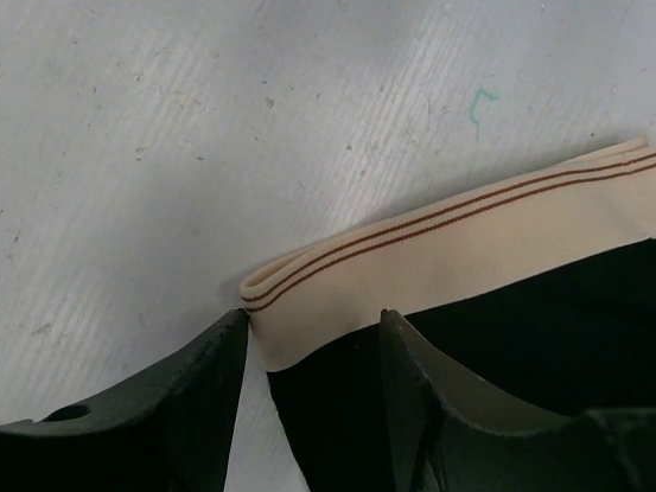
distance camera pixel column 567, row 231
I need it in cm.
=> That's 16.5 centimetres.
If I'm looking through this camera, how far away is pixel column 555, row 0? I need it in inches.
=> It's roughly 6.9 inches from the lens.
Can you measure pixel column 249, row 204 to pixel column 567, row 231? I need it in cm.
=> approx 11.4 centimetres
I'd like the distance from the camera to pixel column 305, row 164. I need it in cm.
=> Looks like 15.9 centimetres.
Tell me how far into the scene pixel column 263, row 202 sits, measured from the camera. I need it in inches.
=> Its depth is about 6.2 inches.
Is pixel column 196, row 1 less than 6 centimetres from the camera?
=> No.
